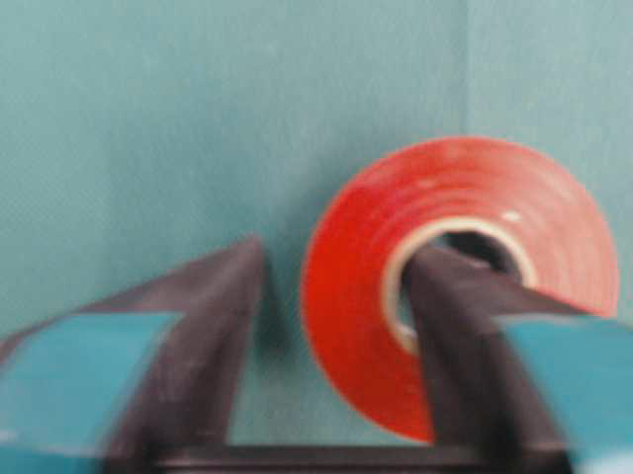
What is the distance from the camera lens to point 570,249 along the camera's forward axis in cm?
13.7

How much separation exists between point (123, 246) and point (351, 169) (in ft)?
0.195

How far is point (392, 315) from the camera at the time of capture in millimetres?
138

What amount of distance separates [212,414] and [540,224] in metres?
0.082

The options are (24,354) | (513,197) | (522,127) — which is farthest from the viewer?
(522,127)

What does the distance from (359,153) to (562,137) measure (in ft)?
0.168

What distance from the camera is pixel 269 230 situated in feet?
0.513

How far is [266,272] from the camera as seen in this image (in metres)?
0.158

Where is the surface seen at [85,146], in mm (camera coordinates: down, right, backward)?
(-21, -54, -152)

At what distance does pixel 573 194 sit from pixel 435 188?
0.030 m

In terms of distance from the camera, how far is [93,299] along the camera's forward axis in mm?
156

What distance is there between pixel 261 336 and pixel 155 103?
0.063 m

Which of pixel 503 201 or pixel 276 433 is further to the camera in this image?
pixel 276 433

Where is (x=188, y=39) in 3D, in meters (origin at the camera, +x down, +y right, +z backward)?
(-0.046, -0.028, -0.150)

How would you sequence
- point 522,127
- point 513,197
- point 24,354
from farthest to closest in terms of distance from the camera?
point 522,127
point 513,197
point 24,354

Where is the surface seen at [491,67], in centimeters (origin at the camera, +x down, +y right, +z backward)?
(-4.1, 4.5, -15.5)

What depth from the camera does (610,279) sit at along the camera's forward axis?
0.138m

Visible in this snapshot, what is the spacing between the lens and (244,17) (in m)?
0.151

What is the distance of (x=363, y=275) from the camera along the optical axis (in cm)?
13.7

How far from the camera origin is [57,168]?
15.2 cm

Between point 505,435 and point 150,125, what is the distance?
0.351 feet

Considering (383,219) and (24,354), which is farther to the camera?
(383,219)

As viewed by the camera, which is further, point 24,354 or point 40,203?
point 40,203
